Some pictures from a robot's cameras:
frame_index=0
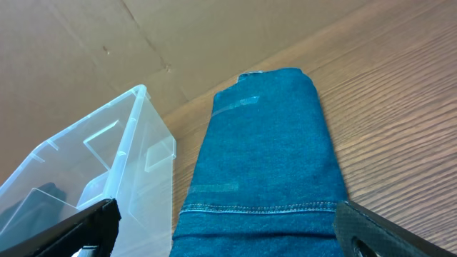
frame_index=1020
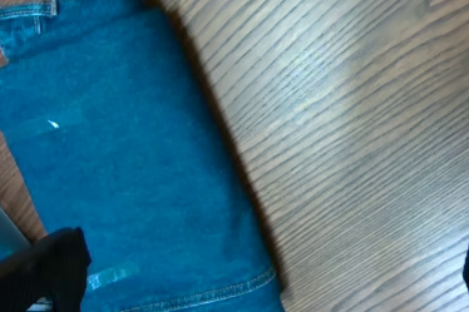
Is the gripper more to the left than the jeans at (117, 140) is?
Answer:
nope
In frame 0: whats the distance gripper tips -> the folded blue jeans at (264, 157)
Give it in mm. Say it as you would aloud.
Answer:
one hundred eighty-nine millimetres
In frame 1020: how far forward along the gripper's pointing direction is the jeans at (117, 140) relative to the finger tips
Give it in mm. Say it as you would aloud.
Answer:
two hundred seven millimetres
